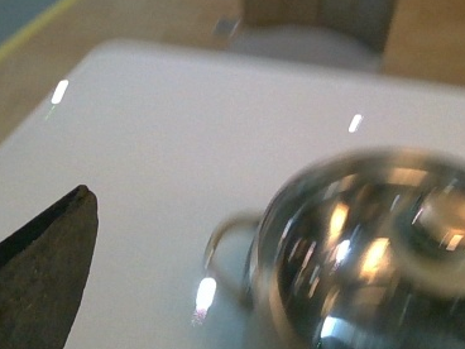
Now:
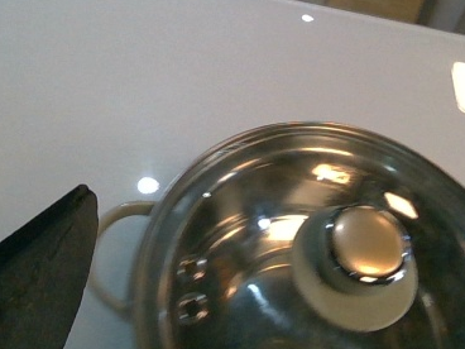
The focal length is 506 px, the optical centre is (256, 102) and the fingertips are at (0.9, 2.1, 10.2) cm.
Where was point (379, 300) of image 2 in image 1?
out of view
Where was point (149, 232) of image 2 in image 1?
[260, 232]
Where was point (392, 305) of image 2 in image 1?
out of view
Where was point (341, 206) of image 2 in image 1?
[424, 194]
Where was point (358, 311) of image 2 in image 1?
[451, 274]
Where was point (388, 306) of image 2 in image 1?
out of view
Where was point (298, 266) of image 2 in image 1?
[397, 242]
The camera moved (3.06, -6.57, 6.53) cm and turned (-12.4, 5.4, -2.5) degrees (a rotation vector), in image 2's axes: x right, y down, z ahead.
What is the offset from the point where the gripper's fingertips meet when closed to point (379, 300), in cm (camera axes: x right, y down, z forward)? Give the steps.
Same point in image 1: out of view, so can't triangulate
Depth ≈ 25.2 cm
Right of the camera = (x − centre x) × depth ÷ focal length = (379 − 256) × 25.2 ÷ 506 = 6.1 cm
Down from the camera = (y − centre y) × depth ÷ focal length = (300 − 102) × 25.2 ÷ 506 = 9.9 cm
From the fingertips = (right, down, depth) − fingertips = (6.1, 9.9, 25.2) − (0.9, 2.1, 10.2) = (5.2, 7.8, 15.0) cm
Between the fingers? no
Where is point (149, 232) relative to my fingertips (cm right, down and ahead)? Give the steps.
Same point in image 1: (260, 232)
Lens distortion: small
Without the rotation = (260, 232) rotated by (12.4, -5.4, 2.5) degrees = (209, 119)
Shift in y = 119 − 232 = -113 px
Pixels from centre = 119 − 102 = 17 px
Depth = (focal length × move down − pixels from centre × move ahead) ÷ shift = (506 × (-6.57) − 17 × 6.53) ÷ (-113) = (-3324.42 − 111.01) ÷ (-113) = -3435.43 ÷ (-113) = 30.4 cm
Right of the camera = (x − centre x) × depth ÷ focal length = (149 − 256) × 30.4 ÷ 506 = -6.4 cm
Down from the camera = (y − centre y) × depth ÷ focal length = (232 − 102) × 30.4 ÷ 506 = 7.8 cm
From the fingertips = (right, down, depth) − fingertips = (-6.4, 7.8, 30.4) − (0.9, 2.1, 10.2) = (-7.3, 5.7, 20.2) cm
Between the fingers? no
